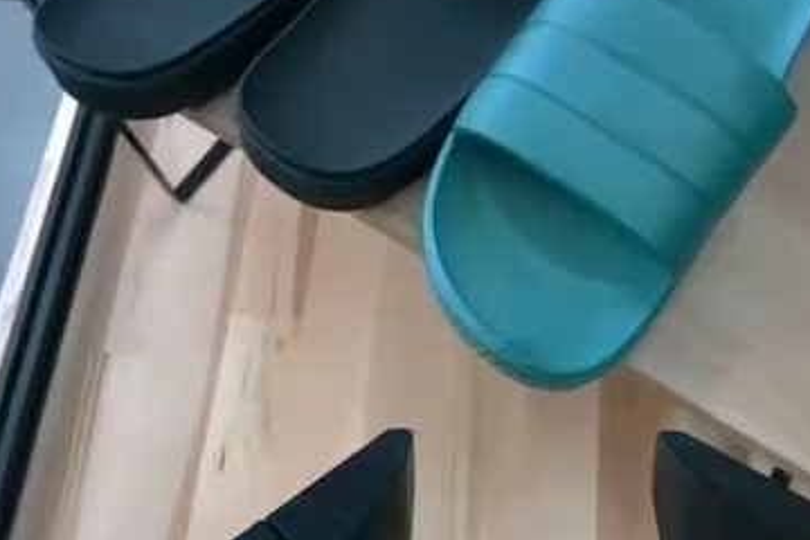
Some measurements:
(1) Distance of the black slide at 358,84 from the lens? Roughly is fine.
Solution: Close to 0.28 meters.
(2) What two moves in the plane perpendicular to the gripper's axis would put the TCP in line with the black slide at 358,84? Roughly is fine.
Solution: Correction is 0.06 meters left and 0.05 meters up.
